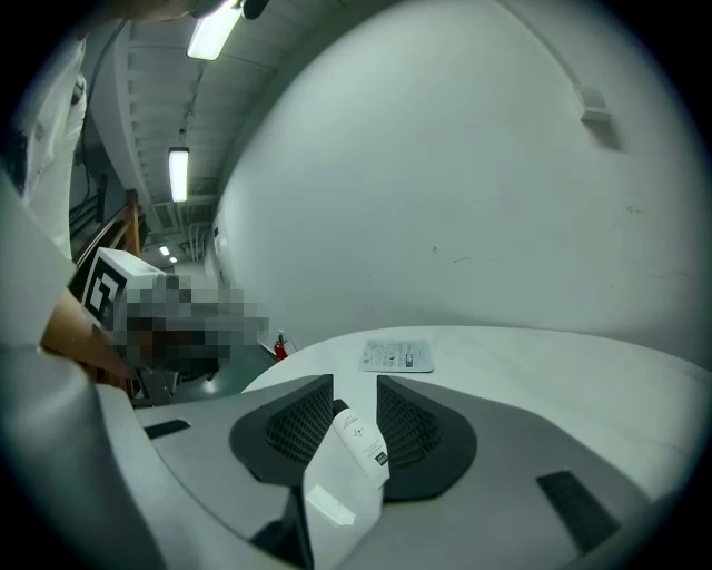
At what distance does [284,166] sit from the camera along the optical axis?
0.792 metres

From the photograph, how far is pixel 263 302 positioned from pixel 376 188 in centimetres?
136.5

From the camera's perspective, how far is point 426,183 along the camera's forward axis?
1.343 ft

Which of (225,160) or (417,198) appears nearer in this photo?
(417,198)

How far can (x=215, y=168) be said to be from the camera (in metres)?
1.651

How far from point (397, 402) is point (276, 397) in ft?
0.206

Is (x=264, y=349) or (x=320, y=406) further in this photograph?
(x=264, y=349)

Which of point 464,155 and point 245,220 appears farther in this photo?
point 245,220

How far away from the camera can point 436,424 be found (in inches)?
2.10

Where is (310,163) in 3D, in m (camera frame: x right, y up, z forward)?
(-0.198, 0.617, 0.661)

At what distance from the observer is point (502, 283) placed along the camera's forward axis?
352 millimetres

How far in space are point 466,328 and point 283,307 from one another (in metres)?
1.134

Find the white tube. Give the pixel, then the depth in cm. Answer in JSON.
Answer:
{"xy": [358, 443], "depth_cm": 17.8}

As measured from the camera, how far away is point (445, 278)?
1.483 feet

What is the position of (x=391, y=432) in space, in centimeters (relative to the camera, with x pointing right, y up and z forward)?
(2.3, -8.4, 8.3)

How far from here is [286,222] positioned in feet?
2.930

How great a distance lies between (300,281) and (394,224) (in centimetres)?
62.4

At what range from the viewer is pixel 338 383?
0.984 ft
